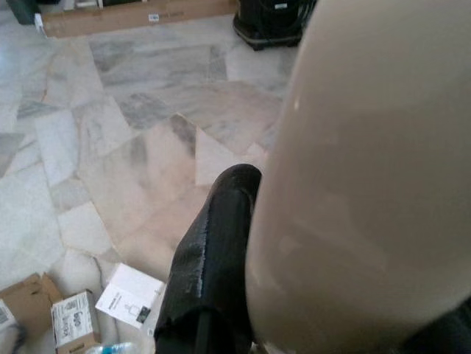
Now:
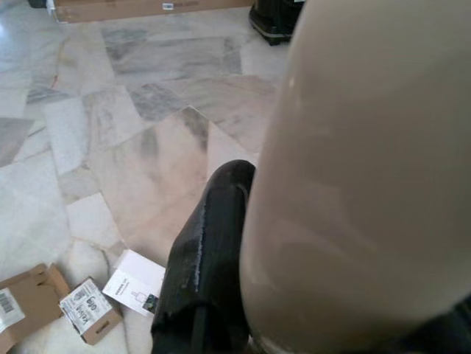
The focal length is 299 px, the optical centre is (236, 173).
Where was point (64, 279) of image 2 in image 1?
[57, 287]
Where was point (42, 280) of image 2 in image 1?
[36, 289]
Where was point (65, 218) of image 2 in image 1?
[57, 228]
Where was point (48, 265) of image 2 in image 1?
[41, 275]
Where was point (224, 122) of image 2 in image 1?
[211, 128]
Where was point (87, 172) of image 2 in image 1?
[78, 182]
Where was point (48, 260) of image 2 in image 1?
[40, 270]
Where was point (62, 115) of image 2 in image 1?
[53, 128]
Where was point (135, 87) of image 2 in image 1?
[123, 97]
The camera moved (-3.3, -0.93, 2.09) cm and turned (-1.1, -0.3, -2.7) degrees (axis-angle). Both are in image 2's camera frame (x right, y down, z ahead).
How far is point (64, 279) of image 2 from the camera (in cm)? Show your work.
In image 1: (57, 287)
Lens distortion: small
Corrected for the turn = (57, 287) rotated by (1.1, 0.3, 2.7) degrees = (55, 272)
Parallax in x = 55 - 64 = -9 px, too small to triangulate
Estimated depth ≈ 70.3 cm
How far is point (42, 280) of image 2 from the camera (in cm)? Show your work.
In image 1: (36, 289)
Lens distortion: small
Corrected for the turn = (36, 289) rotated by (1.1, 0.3, 2.7) degrees = (35, 273)
Parallax in x = 35 - 42 = -7 px, too small to triangulate
Estimated depth ≈ 69.8 cm
